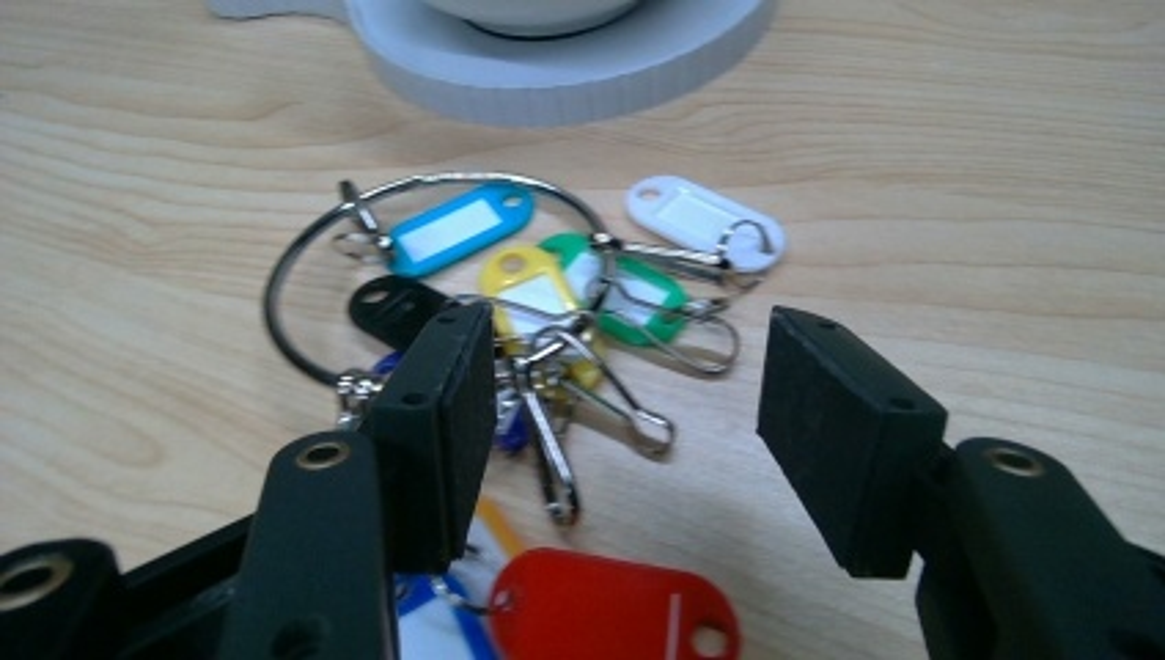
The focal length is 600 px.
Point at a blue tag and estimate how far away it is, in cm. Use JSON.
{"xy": [460, 226], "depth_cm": 17.5}
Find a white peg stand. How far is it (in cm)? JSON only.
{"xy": [487, 78], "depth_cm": 19.5}
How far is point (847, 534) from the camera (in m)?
0.07
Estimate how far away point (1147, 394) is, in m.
0.13
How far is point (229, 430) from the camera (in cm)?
15.0
